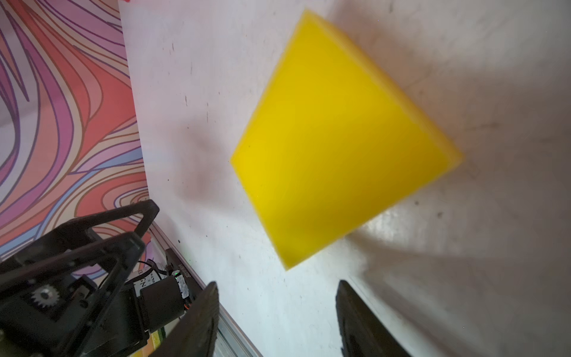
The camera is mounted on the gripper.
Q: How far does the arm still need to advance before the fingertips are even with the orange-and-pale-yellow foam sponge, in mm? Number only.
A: 8
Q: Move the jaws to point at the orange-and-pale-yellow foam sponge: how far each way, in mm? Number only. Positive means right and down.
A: (25, -64)
